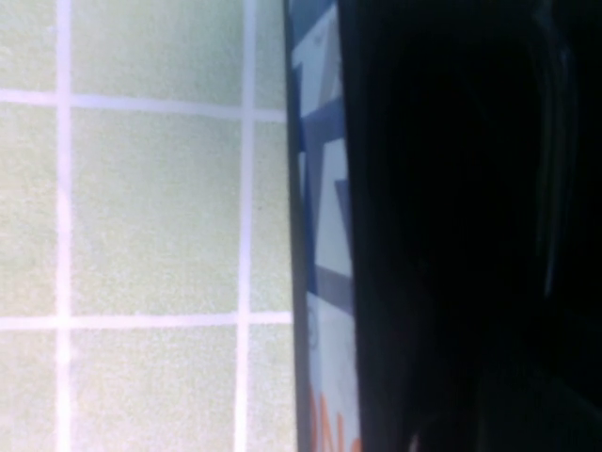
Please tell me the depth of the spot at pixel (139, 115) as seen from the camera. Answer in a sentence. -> Seen from the camera, the spot at pixel (139, 115) lies at a depth of 0.128 m.
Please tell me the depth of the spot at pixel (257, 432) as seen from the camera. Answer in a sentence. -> Seen from the camera, the spot at pixel (257, 432) lies at a depth of 0.139 m.
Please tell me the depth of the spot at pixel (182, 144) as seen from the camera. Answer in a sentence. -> Seen from the camera, the spot at pixel (182, 144) lies at a depth of 0.130 m.
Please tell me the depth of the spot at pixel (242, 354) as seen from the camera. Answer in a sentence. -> Seen from the camera, the spot at pixel (242, 354) lies at a depth of 0.137 m.
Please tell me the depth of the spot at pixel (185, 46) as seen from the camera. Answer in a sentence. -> Seen from the camera, the spot at pixel (185, 46) lies at a depth of 0.129 m.
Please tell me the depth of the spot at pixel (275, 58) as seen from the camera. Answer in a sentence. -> Seen from the camera, the spot at pixel (275, 58) lies at a depth of 0.134 m.
